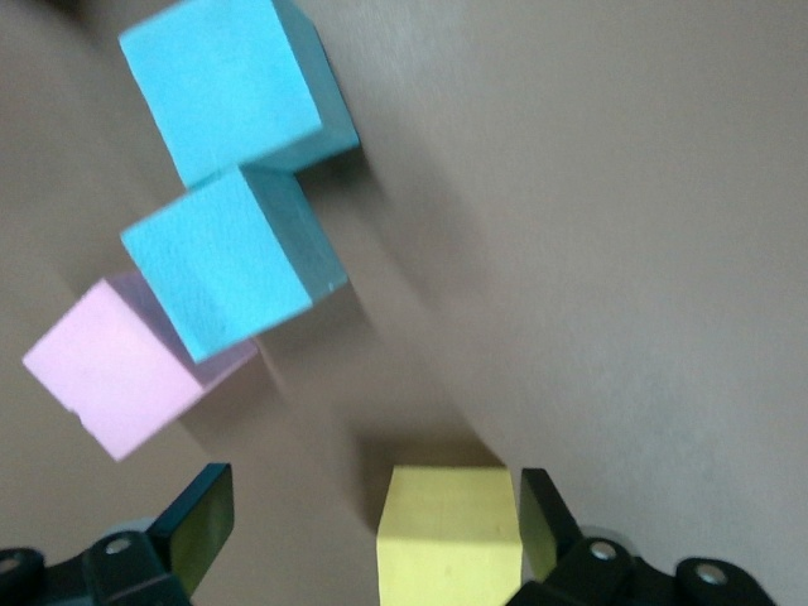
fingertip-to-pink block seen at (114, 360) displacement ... left: 4.6 inches, up: 1.4 inches and forward: 1.9 inches
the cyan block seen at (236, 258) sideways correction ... left: 2.2 inches
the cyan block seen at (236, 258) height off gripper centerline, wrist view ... up: 3.1 inches
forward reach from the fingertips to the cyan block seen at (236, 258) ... 1.3 inches
